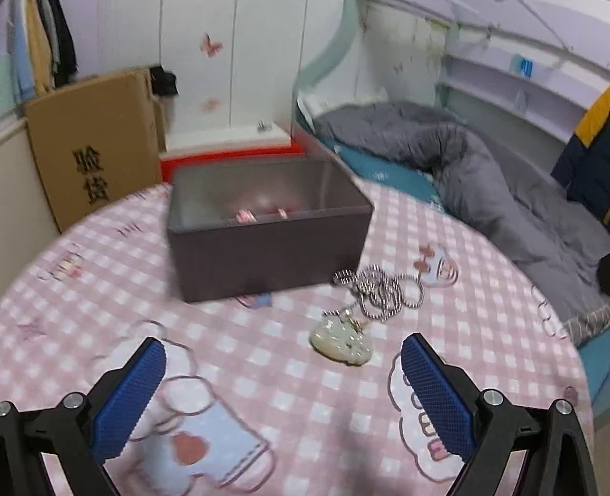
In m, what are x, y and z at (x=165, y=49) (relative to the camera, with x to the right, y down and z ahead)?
(-0.706, -1.051, 1.147)

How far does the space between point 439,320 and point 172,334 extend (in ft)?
0.665

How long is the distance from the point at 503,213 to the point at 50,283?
2.959ft

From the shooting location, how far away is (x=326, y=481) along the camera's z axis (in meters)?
0.119

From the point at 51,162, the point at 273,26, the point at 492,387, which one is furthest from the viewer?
the point at 273,26

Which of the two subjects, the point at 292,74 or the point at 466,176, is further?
the point at 292,74

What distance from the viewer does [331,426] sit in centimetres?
14.6

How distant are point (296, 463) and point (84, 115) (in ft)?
3.396

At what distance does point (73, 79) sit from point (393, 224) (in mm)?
1571

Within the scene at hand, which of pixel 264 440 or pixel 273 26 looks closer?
pixel 264 440

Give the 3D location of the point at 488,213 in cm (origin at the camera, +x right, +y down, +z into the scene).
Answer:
(50.5, -9.7, 68.7)

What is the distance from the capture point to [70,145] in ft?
2.310

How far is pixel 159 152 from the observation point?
1216 millimetres

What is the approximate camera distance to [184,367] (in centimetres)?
16.4

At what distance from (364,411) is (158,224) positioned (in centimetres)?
25.2

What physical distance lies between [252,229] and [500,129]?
6.621ft

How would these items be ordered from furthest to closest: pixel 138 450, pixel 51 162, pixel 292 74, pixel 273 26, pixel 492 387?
pixel 292 74 > pixel 273 26 > pixel 51 162 > pixel 492 387 > pixel 138 450

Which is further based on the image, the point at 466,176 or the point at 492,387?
the point at 466,176

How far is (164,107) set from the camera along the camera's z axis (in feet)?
4.428

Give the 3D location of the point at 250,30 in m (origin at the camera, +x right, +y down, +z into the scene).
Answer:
(-0.272, -1.186, 1.249)

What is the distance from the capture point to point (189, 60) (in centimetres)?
124.1

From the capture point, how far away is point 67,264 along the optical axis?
0.212 meters

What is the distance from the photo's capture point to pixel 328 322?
20.0 cm
